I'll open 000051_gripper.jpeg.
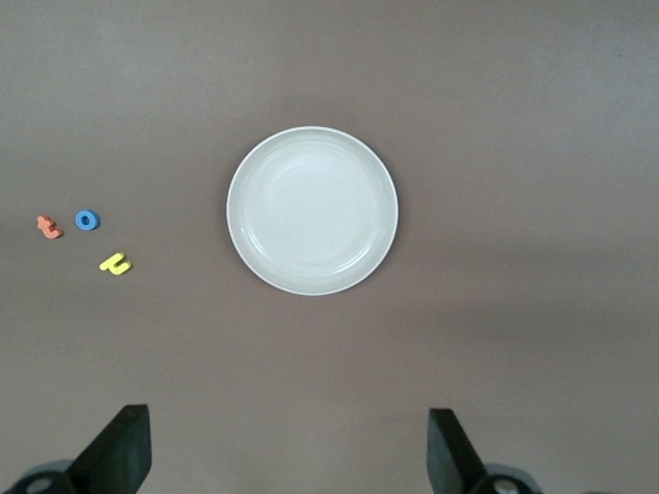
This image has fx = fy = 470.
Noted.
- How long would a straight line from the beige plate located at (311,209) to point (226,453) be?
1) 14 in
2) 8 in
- 1) 14 in
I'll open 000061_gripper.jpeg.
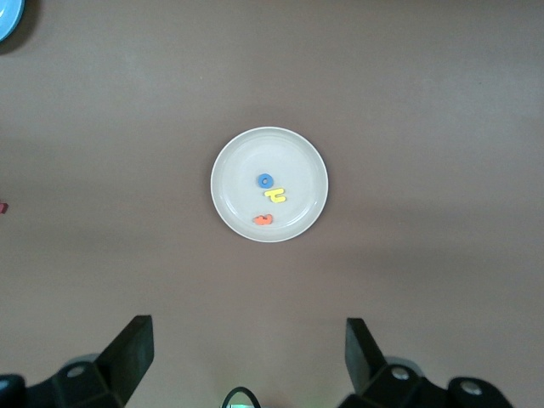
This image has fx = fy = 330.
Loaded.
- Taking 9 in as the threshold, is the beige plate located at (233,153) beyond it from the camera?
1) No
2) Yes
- 2) Yes
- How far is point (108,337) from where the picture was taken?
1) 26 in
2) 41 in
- 1) 26 in
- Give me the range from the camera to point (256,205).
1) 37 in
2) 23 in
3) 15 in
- 2) 23 in
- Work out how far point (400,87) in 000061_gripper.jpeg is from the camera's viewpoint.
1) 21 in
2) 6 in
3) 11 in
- 1) 21 in
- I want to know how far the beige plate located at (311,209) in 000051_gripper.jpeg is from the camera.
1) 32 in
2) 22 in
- 2) 22 in
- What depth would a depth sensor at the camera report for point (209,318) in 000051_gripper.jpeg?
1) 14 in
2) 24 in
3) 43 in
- 2) 24 in
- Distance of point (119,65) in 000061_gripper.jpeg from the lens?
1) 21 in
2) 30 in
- 1) 21 in
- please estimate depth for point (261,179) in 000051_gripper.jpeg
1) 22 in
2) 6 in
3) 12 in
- 1) 22 in
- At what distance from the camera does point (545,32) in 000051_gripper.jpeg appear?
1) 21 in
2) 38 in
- 1) 21 in
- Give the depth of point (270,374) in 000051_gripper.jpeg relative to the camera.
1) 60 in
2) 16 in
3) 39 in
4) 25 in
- 4) 25 in
